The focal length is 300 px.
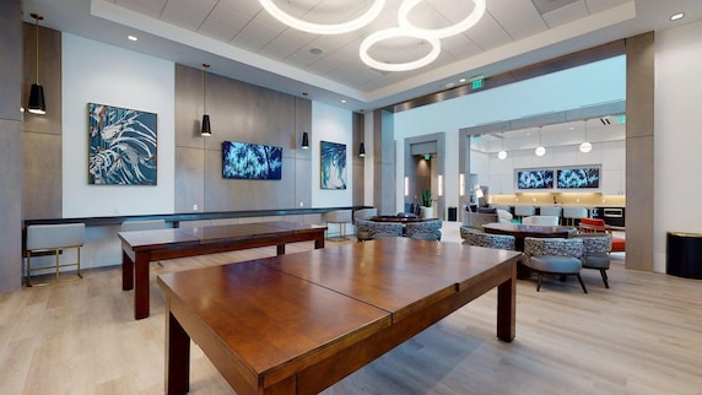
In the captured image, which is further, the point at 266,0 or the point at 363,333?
the point at 266,0

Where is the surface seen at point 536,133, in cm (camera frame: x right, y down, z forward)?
(712, -247, 1140)

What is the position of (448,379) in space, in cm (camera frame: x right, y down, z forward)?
(66, 122, 203)

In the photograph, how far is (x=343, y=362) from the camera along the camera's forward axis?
1.14 meters

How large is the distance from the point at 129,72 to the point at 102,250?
304 centimetres

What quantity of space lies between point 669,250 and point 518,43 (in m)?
4.00

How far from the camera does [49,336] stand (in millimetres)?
2680

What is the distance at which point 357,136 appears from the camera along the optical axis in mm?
9037

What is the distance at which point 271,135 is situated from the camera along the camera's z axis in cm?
713

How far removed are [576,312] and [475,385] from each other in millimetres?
1920

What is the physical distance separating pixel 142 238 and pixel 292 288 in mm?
2693

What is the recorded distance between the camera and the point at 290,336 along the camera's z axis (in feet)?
3.51

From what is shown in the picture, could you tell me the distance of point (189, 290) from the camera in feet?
5.18

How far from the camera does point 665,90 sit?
4.51 meters

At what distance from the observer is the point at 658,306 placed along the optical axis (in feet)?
10.7

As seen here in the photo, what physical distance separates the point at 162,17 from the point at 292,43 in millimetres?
1985

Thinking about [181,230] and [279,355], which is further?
[181,230]

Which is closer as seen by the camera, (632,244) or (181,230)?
(181,230)

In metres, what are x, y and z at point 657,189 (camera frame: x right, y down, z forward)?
(4.76, -0.13, 4.60)

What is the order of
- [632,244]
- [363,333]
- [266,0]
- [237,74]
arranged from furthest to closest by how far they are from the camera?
[237,74] > [632,244] > [266,0] > [363,333]

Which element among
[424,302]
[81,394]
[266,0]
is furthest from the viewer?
[266,0]

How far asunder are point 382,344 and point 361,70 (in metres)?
6.24

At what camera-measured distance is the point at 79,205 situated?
485 cm
